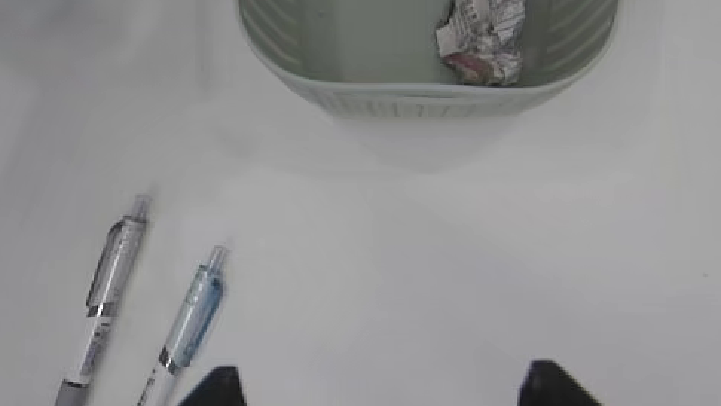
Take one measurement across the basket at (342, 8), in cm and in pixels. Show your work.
Physical size ≈ 14.8 cm
Edge pixels: (240, 10), (617, 10)
Size in the image = 617 - 240 = 377 px
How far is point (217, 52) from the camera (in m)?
0.38
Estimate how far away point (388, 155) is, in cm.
37.0
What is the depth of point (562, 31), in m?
0.35
